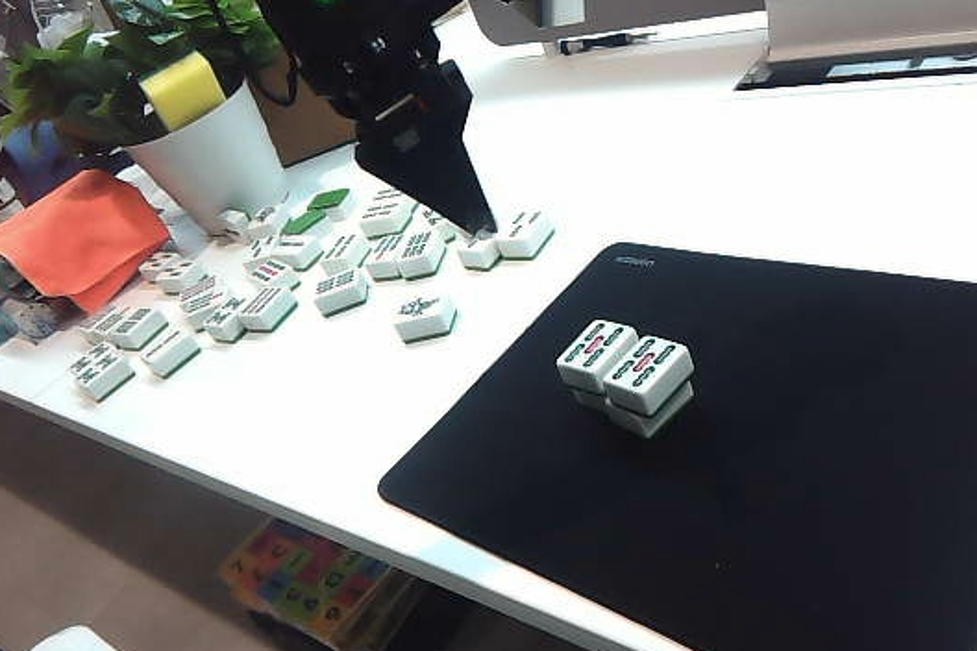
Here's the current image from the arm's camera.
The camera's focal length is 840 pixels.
(1) If you stood opposite the camera facing the lens, which side is the white plant pot at (228, 154) on, left or right?
Options: right | left
Solution: right
(2) Once the photo is flipped left to right, which side of the frame holds the white plant pot at (228, 154), left or right?
Options: right | left
Solution: right
